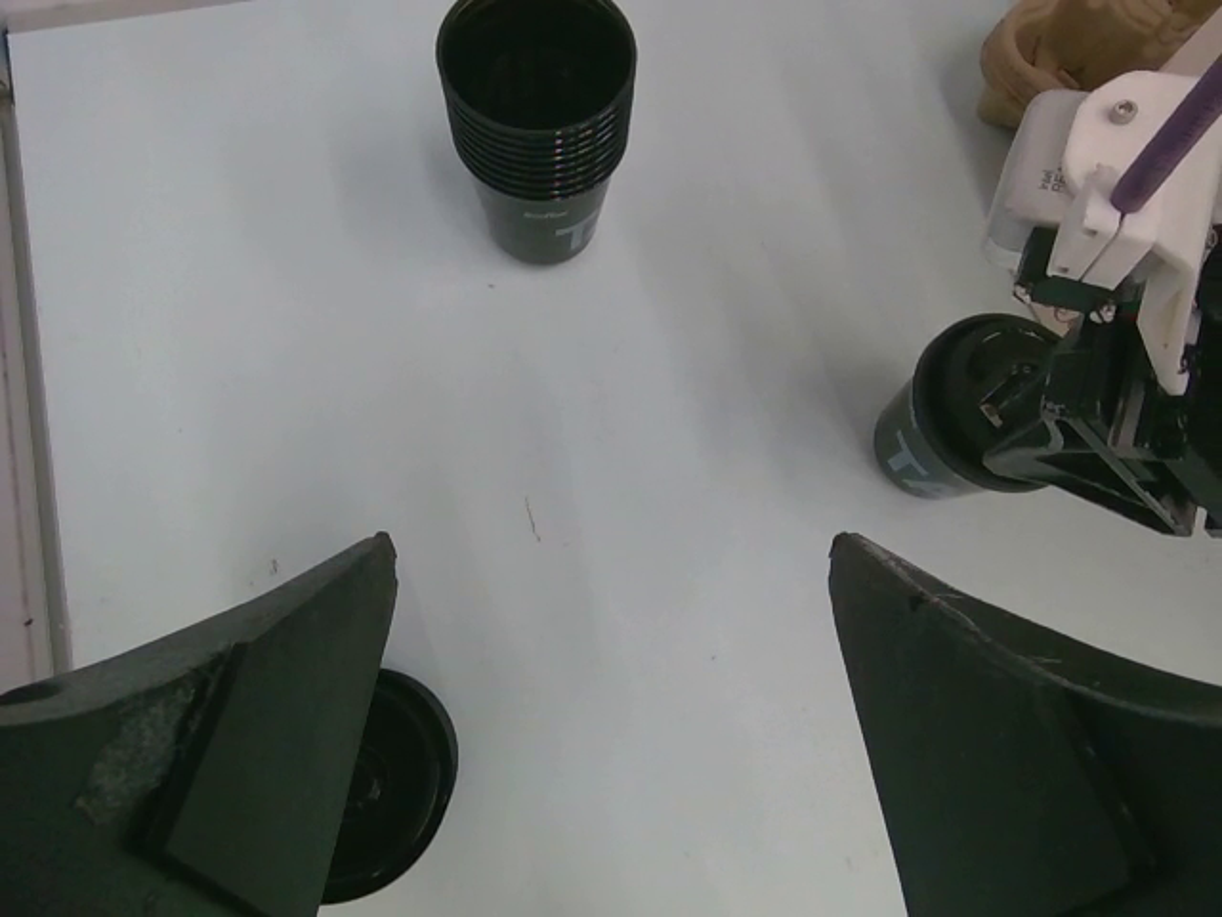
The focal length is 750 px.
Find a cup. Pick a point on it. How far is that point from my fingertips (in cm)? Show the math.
Where the fingertips would meet: pixel (608, 553), depth ~ 14.9 cm
Cup: pixel (537, 71), depth ~ 37.0 cm
Forward = object depth - fingertip depth = 37.0 - 14.9 = 22.1 cm
Right of the fingertips ~ -3.8 cm
Down from the fingertips ~ -21.4 cm
Total distance = sqrt(forward**2 + right**2 + down**2) = sqrt(22.1**2 + (-3.8)**2 + (-21.4)**2) = 31.0 cm
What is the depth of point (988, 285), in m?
0.474
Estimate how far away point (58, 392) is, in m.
0.410
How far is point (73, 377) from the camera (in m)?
0.413
